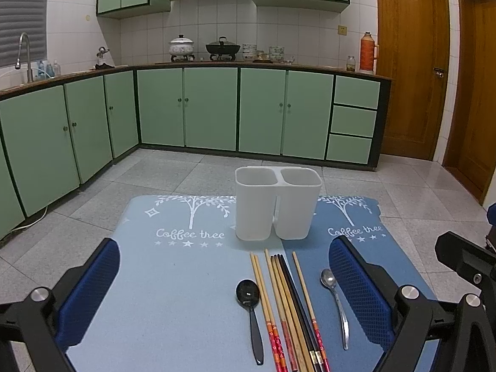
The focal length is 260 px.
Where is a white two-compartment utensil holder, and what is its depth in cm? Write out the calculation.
Location: (288, 192)
Edges: (236, 203), (316, 203)
Size in pixels = 316 - 236 = 80 px
Actual size: about 14.3 cm
Distance from the camera = focal length * actual size / size in pixels = 260 * 14.3 / 80 = 46.5 cm
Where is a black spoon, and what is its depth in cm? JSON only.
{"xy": [246, 291], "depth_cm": 34.9}
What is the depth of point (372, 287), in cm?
7.3
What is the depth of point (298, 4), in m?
1.906
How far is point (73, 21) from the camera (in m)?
1.848
